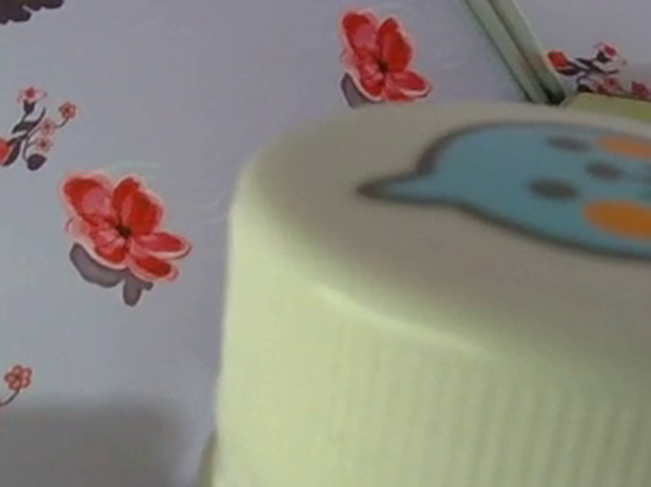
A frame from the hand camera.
How much larger is the depth of the spot at (539, 50) than that of the spot at (50, 218)? Use a full sentence. Answer: How much farther the spot at (539, 50) is than the spot at (50, 218) from the camera: 15.7 centimetres.
Camera-wise, the spot at (35, 61) or the spot at (576, 216), which is closer? Use a full sentence. Answer: Comparing the spot at (35, 61) with the spot at (576, 216), the nearer to the camera is the spot at (576, 216).
Guess how far the spot at (270, 117) is from the lens. Use a full sentence. Answer: In this image, the depth of the spot at (270, 117) is roughly 73.7 centimetres.
Range to the spot at (509, 296)? Use a full sentence. Answer: The spot at (509, 296) lies at roughly 5.4 centimetres from the camera.
How far off is the spot at (324, 244) from whoever took this picture? Use a full sentence. Answer: Looking through the camera, the spot at (324, 244) is about 5.9 centimetres away.
